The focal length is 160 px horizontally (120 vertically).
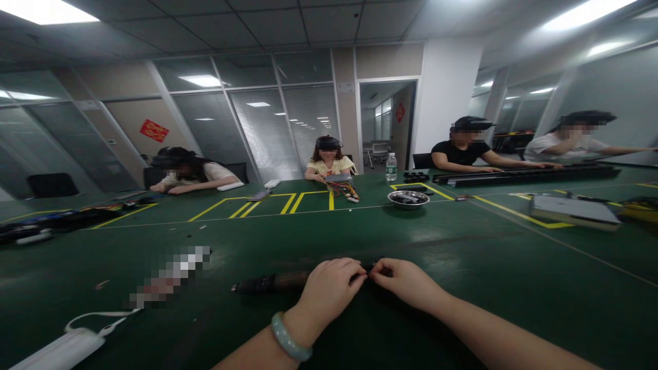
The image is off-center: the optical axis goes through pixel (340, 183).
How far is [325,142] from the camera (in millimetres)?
1247

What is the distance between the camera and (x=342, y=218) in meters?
0.587

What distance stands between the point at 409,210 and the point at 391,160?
505mm

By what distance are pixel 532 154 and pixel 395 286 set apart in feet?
7.650

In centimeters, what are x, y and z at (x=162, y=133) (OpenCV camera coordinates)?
(-345.9, -129.8, 308.4)

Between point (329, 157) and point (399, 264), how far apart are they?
1181mm

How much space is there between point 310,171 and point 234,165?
2.816ft

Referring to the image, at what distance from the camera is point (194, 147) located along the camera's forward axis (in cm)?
296.2

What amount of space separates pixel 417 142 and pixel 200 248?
3.316 m

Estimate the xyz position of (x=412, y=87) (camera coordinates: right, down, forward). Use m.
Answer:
(1.146, -2.045, 2.538)

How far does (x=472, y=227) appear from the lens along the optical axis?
49.3cm

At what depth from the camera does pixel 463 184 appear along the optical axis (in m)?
0.858

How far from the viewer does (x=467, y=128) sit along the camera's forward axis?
1.151 metres

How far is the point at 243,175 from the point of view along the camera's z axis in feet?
5.444

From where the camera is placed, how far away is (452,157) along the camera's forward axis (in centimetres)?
141.6

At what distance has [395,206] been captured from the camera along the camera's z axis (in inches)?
26.80

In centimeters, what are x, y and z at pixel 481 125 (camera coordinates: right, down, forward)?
(100.3, -55.5, 113.1)
